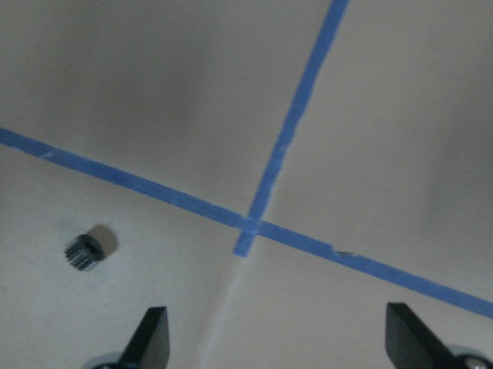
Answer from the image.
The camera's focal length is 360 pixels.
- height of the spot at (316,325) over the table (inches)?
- about 0.0 inches
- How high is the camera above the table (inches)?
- about 8.9 inches
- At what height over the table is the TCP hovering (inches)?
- about 2.9 inches
